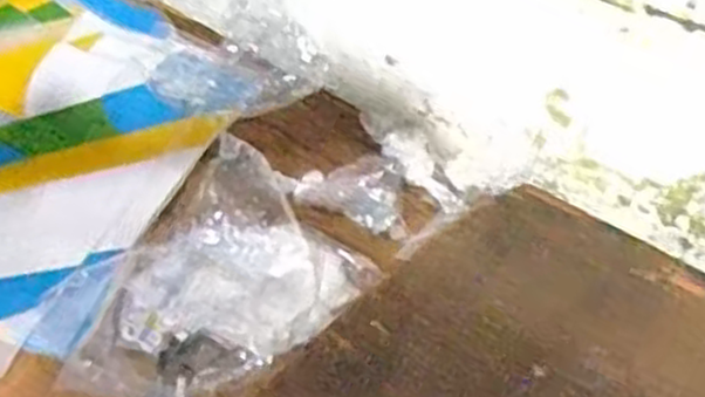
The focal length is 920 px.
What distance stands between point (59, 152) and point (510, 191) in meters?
0.52

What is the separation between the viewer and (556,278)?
927 mm

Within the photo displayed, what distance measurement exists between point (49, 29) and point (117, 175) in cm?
27.7

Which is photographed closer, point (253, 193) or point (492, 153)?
point (253, 193)

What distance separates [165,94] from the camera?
3.698 ft

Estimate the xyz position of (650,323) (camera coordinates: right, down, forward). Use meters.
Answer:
(0.282, 0.119, 0.890)

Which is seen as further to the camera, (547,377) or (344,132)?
(344,132)

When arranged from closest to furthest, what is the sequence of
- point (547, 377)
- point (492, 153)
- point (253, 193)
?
point (547, 377)
point (253, 193)
point (492, 153)

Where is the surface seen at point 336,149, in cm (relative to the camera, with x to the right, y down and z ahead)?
(-2.0, -6.2, 115.4)

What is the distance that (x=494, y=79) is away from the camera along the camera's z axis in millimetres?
1047

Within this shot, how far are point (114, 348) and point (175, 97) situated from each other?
14.76 inches

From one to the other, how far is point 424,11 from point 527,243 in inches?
11.44

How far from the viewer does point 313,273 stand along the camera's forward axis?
86.4cm

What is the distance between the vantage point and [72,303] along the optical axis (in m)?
0.88

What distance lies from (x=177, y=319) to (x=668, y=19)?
0.55 meters

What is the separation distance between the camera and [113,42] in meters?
1.18

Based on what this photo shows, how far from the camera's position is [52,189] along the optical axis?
99.8 centimetres

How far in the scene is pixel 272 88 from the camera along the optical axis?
112.3 centimetres

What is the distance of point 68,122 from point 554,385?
63.2cm

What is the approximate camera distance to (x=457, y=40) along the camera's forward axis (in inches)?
41.35

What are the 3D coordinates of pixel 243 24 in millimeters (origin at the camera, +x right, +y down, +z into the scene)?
(-143, -227, 1192)

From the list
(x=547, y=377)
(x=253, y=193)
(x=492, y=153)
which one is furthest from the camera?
(x=492, y=153)

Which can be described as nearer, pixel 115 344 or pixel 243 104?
pixel 115 344
